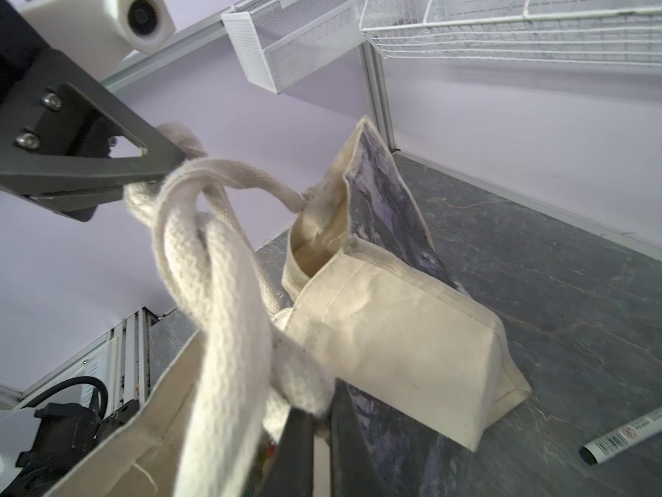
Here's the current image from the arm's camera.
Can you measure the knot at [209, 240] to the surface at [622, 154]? 52.2 centimetres
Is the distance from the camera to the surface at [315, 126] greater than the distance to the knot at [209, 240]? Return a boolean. True
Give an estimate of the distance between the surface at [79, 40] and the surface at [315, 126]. 54.0 centimetres
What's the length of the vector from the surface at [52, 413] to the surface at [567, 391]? 57.9 centimetres
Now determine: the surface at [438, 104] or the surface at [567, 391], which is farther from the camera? The surface at [438, 104]
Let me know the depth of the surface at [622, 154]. 37.7 centimetres
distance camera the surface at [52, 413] 31.2 centimetres
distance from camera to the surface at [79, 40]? 14.9 centimetres
